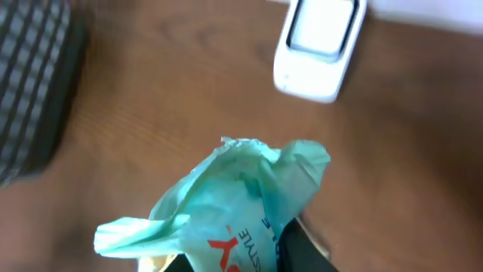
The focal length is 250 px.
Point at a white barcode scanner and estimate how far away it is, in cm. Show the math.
Pixel: (322, 23)
Edge pixels: (282, 32), (351, 54)
Size in pixels = sqrt((351 - 282)**2 + (54 - 32)**2) = 72 px
Physical size ~ 8.7 cm
Distance from the camera = focal length * physical size / size in pixels = 250 * 8.7 / 72 = 30.2 cm
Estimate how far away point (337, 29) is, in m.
0.28
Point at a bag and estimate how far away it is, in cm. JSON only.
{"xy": [220, 216], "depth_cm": 6.9}
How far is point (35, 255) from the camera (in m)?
0.37
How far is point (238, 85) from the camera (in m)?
0.38
